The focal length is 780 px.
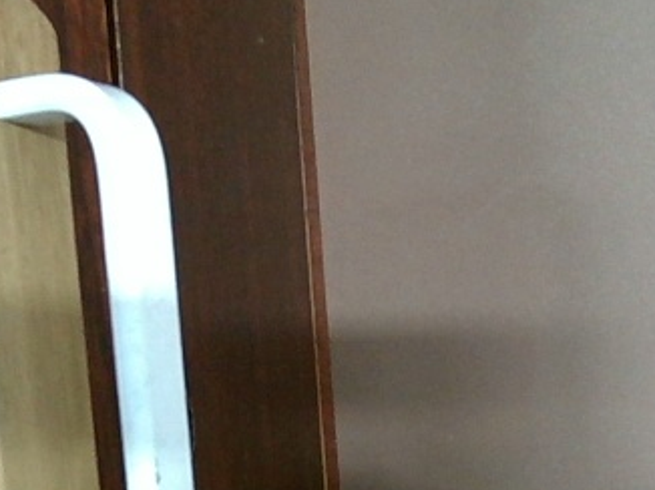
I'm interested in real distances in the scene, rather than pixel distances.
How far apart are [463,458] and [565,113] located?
127mm

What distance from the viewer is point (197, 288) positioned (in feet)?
0.733

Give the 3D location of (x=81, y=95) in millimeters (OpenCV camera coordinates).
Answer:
(-47, -28, 151)

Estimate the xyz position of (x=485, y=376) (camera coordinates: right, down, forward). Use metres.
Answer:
(0.057, 0.047, 0.276)

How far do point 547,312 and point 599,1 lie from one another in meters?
0.104

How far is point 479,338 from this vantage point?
0.277 metres

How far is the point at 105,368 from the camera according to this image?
0.181 meters

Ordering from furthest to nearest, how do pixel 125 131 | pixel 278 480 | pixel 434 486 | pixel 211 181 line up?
pixel 434 486, pixel 278 480, pixel 211 181, pixel 125 131

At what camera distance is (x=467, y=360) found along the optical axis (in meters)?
0.279

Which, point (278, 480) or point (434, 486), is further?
point (434, 486)

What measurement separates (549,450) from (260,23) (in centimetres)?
17.9

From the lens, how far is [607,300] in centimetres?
25.8

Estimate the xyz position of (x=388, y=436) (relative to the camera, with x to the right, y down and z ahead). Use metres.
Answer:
(0.024, 0.073, 0.293)

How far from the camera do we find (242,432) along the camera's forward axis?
0.239 meters

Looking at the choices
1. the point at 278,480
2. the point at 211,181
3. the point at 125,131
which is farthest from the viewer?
the point at 278,480

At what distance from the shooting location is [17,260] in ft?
0.527

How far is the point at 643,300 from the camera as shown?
25.3 cm

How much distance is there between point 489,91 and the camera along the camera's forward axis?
0.899ft

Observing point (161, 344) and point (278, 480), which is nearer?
point (161, 344)

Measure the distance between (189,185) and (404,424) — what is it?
12.7cm

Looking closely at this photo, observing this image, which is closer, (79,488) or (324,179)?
(79,488)

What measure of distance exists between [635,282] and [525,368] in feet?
0.156

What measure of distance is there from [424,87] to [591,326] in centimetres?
10.3
